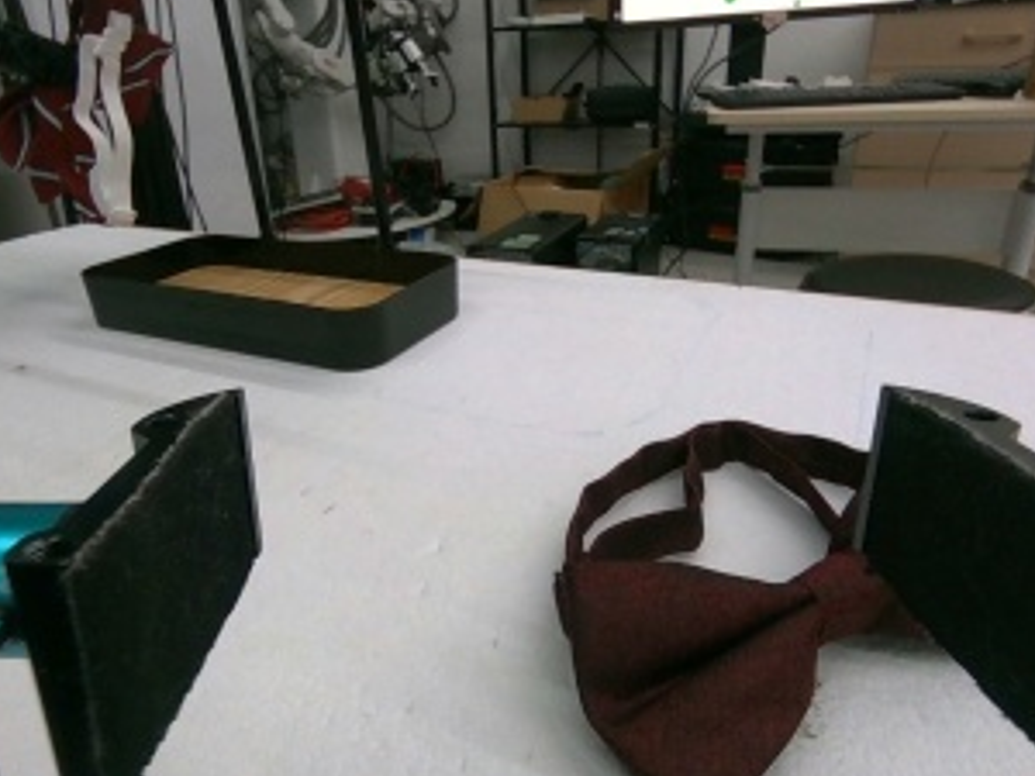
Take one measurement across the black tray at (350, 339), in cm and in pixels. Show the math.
Physical size ≈ 20.3 cm
Edges: (86, 293), (455, 310)
Size in the image = √((455 − 86)² + (310 − 293)²) = 369 px
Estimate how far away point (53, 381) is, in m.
0.35
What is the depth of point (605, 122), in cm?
290.9
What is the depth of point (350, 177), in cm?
325.7
